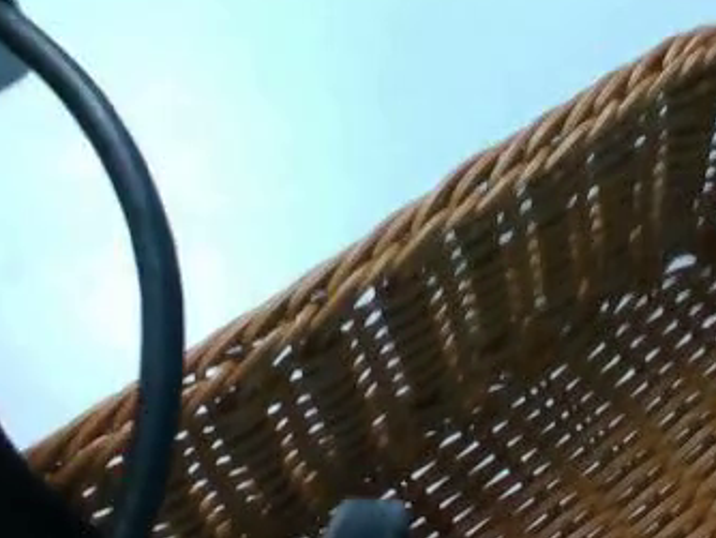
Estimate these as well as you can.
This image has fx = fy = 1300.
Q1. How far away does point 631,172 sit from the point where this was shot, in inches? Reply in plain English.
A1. Seen from the camera, point 631,172 lies at a depth of 16.4in.

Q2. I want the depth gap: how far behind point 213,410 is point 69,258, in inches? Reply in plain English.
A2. Measured from the camera, point 69,258 sits behind point 213,410 by 8.1in.

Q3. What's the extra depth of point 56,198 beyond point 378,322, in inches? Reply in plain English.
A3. The extra depth of point 56,198 over point 378,322 is 7.8in.

